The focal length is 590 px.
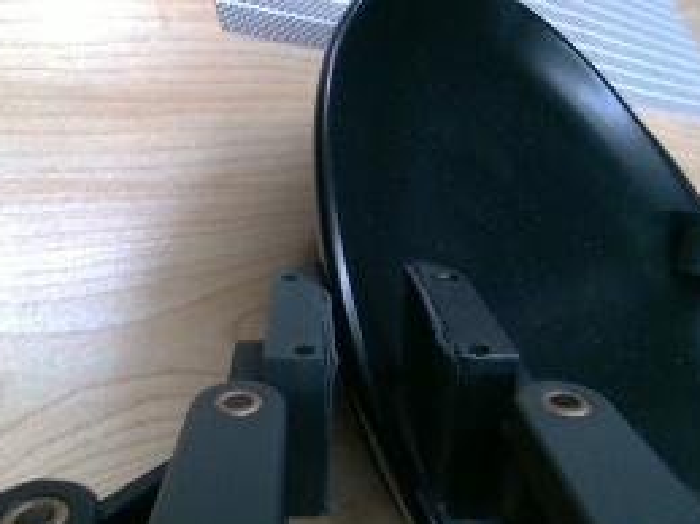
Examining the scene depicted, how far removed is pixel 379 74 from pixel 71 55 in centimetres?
8.5

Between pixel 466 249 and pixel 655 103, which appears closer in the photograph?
pixel 466 249

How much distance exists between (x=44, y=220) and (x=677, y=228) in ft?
0.72

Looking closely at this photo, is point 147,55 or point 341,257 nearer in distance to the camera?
point 341,257

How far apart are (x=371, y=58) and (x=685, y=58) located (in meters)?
0.40

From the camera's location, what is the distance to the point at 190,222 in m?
0.15

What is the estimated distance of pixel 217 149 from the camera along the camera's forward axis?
0.558ft

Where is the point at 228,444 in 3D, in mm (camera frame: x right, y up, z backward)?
(-13, -19, -61)

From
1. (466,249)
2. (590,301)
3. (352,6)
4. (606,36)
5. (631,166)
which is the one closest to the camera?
(352,6)

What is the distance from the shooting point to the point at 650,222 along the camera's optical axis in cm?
23.1

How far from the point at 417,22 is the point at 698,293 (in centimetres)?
14.6

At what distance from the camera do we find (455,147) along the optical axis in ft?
0.62

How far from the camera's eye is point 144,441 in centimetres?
12.7

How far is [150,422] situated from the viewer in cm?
12.9

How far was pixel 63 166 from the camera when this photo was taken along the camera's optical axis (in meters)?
0.14

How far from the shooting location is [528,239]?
20.2cm

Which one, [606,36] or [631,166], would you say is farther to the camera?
[606,36]

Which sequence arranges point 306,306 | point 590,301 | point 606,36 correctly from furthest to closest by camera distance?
point 606,36, point 590,301, point 306,306

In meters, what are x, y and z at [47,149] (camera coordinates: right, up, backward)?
(-0.074, 0.027, -0.140)

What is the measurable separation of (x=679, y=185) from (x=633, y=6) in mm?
270

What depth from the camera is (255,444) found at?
0.200 ft

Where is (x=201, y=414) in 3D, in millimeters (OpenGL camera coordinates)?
(-17, -17, -65)

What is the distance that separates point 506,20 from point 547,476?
18.0cm
